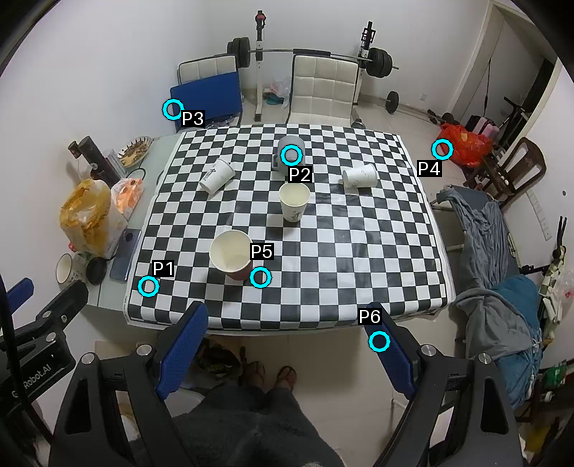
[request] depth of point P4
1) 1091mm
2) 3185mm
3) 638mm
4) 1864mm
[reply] 4) 1864mm
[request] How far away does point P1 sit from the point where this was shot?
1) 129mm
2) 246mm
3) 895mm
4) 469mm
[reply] 4) 469mm
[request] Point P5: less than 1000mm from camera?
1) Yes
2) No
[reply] 1) Yes
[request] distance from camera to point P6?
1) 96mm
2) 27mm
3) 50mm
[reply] 1) 96mm
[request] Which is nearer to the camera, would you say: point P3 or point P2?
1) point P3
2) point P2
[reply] 2) point P2
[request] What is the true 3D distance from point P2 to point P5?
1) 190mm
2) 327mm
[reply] 2) 327mm
